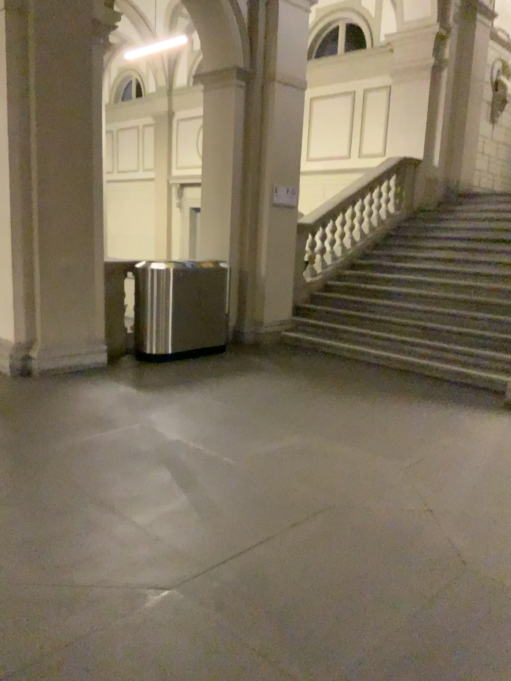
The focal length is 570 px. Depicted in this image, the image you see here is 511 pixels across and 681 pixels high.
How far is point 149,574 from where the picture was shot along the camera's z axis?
2.27 metres

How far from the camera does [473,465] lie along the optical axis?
3.50 meters

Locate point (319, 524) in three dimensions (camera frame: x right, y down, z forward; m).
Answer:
(0.31, 0.92, 2.73)

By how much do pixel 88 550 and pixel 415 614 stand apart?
135 cm

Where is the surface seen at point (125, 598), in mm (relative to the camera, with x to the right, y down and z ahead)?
(-483, 993, 2121)

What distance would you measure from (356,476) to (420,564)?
34.9 inches

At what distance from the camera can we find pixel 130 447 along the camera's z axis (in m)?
3.56

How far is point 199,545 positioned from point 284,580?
1.42 feet

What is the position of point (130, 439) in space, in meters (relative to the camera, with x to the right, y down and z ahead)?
(-0.81, 0.69, 3.69)

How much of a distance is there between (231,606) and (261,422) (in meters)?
2.05

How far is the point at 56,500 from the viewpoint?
2.84 metres

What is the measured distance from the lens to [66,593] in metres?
2.13

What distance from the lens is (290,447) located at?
3.70 m

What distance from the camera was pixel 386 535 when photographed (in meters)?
2.66

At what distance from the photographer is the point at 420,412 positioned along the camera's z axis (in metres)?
4.48

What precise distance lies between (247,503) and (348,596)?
84cm

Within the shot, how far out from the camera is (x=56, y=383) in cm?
487
